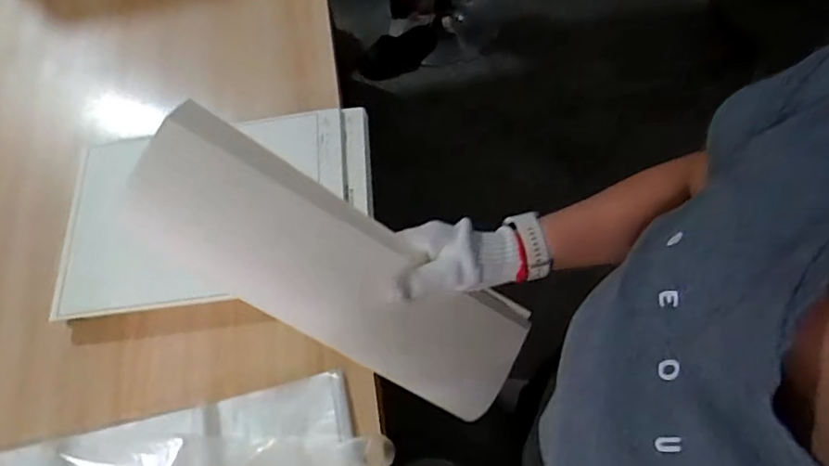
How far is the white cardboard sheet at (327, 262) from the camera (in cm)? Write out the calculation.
Opposite edges: (143, 150), (506, 379)
Physical span ~ 37.0 cm
Span in the image = sqrt((506 - 143)**2 + (379 - 150)**2) = 429 px
Focal length ~ 560 px
Depth = focal length * physical span / span in the image = 560 * 37.0 / 429 = 48.3 cm
